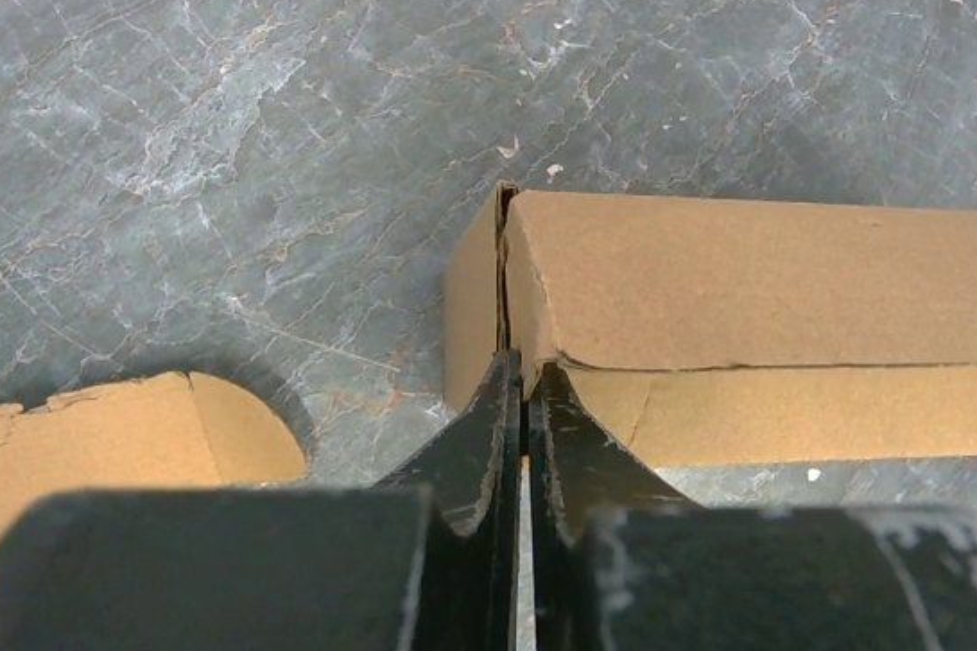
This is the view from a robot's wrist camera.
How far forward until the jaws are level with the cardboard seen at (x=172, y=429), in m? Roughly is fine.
approximately 0.06 meters
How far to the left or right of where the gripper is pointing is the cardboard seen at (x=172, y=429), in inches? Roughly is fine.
6 inches left
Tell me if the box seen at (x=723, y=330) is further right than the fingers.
yes
